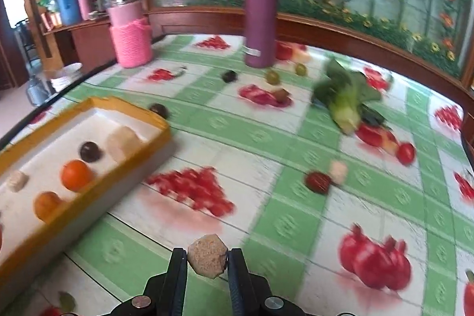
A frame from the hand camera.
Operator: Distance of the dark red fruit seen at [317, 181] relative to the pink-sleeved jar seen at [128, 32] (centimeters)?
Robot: Best guess: 43.8 centimeters.
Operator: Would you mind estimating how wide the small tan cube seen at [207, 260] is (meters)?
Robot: That'd be about 0.021 meters.
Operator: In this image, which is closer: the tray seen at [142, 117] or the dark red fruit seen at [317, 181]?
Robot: The dark red fruit is the nearer one.
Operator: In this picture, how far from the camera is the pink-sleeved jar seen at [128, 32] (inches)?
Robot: The pink-sleeved jar seen at [128, 32] sits about 15.5 inches away.
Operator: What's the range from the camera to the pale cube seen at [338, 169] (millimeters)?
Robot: I'd say 224 millimeters.
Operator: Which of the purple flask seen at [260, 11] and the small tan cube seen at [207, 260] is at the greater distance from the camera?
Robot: The purple flask is further away.
